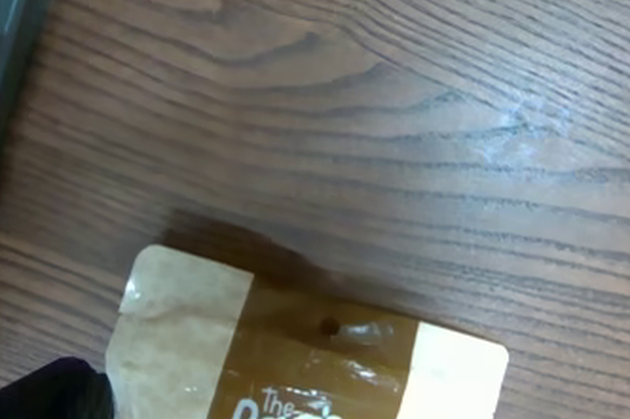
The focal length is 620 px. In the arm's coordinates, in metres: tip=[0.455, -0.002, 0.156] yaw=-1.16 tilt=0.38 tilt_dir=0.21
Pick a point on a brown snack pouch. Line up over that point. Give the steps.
Brown snack pouch: pixel (306, 400)
Spot straight below the gripper: (362, 228)
Gap right in the picture ≈ -0.021 m
Gap up in the picture ≈ -0.059 m
Picture right, in the arm's axes = (cos(yaw), sin(yaw)) = (cos(-1.16), sin(-1.16)) = (0.399, -0.917)
Picture up, in the arm's axes = (-sin(yaw), cos(yaw)) = (0.917, 0.399)
Move = gap right × picture right + gap up × picture up = -0.021 × (0.399, -0.917) + (-0.059) × (0.917, 0.399) = (-0.062, -0.004) m
New position = tip + move = (0.455, -0.002) + (-0.062, -0.004) = (0.393, -0.006) m
Distance to move = √((-0.062)² + (-0.004)²) = 0.062 m
Lined up already (within 0.02 m)? 0.062 ≥ 0.02, so no
